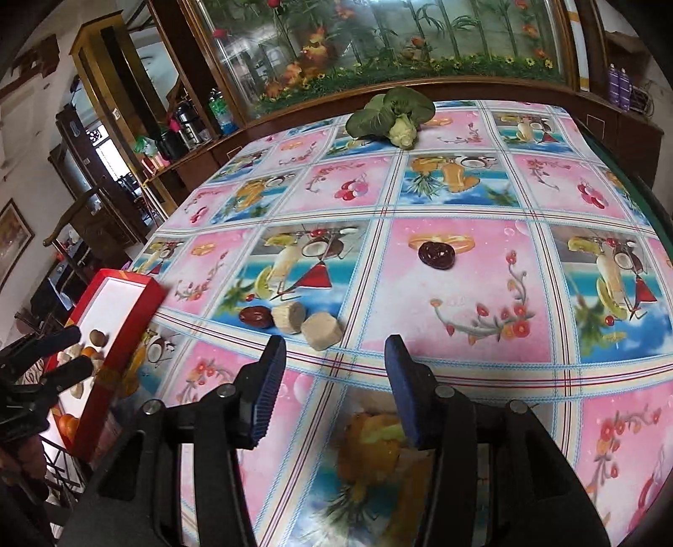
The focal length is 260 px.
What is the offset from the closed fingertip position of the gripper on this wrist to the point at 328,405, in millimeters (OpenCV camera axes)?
(-4, 38, 8)

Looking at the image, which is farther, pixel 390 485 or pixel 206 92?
pixel 206 92

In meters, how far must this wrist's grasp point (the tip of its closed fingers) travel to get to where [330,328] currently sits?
0.029

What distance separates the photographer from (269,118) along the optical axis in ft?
3.870

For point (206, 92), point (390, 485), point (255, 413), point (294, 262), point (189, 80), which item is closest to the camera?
point (255, 413)

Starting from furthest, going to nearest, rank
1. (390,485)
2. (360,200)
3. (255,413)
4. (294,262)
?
(360,200)
(294,262)
(390,485)
(255,413)

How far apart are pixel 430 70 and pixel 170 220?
3.884ft

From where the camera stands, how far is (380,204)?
249 mm

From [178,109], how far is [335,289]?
2.002 meters

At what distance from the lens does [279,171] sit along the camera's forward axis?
16.22 inches

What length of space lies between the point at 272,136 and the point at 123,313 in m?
0.523

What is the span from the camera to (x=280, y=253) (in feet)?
0.813

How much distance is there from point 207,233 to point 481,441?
1.252 feet

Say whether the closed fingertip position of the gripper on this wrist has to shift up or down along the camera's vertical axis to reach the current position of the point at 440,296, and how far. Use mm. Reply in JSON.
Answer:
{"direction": "up", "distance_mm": 23}

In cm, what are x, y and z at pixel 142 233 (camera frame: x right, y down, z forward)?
(-275.8, -63.5, 296.1)

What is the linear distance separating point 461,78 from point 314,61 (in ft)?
2.262

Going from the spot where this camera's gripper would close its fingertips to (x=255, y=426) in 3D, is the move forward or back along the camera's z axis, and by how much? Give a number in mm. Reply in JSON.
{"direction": "back", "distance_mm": 62}

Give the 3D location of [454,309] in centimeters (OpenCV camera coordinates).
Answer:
(7.7, 2.1, 15.2)

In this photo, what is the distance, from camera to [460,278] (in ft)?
0.540

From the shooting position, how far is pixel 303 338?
175 mm

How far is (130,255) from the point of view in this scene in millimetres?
2751

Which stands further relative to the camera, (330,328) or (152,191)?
(152,191)

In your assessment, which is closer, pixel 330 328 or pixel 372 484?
pixel 372 484

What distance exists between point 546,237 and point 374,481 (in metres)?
0.213

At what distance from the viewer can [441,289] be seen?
0.165 m

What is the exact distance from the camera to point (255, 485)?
0.110 meters

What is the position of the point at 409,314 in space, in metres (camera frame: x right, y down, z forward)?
(0.049, 0.024, 0.161)
